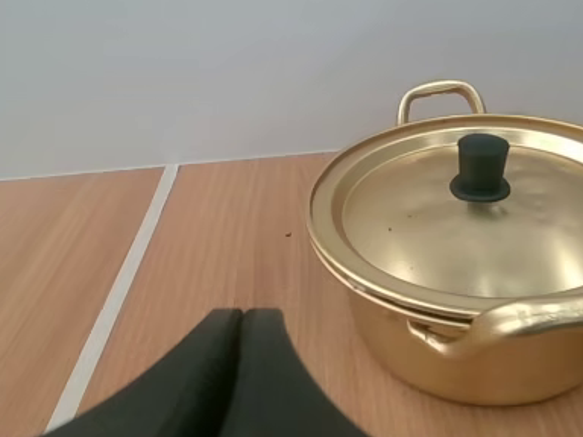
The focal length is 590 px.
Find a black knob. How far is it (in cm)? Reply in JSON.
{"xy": [482, 184], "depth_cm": 26.8}
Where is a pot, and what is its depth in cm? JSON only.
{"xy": [498, 245], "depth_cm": 24.4}
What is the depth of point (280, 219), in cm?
41.6
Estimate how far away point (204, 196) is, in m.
0.457
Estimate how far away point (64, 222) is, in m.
0.445
